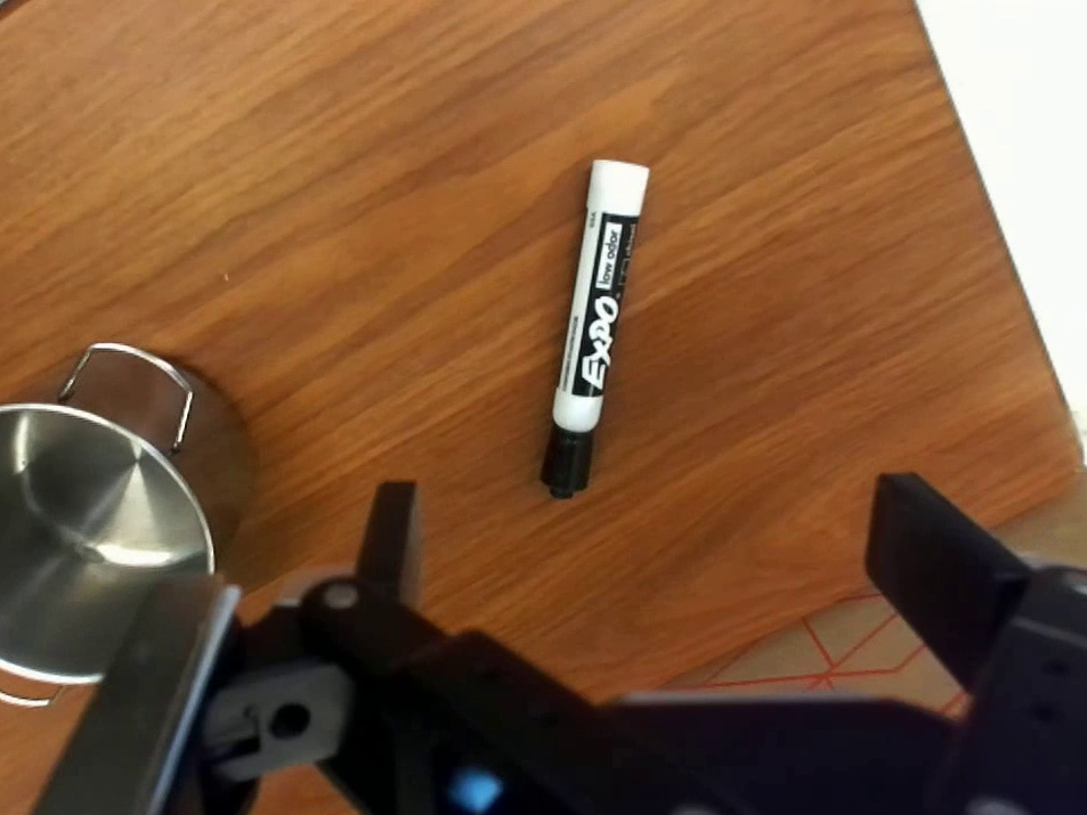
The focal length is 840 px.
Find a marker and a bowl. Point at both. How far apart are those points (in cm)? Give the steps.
Marker: at (598, 302), depth ~ 28.6 cm
Bowl: at (0, 503), depth ~ 30.5 cm
Gap across the image ~ 22.7 cm
Depth gap = 30.5 - 28.6 = 1.9 cm
Distance = sqrt(gap across the image**2 + depth gap**2) = sqrt(22.7**2 + 1.9**2) = 22.8 cm
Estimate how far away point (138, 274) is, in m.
0.29
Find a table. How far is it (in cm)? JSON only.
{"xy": [345, 227], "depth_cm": 28.8}
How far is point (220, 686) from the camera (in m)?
0.10
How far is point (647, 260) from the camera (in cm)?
29.4
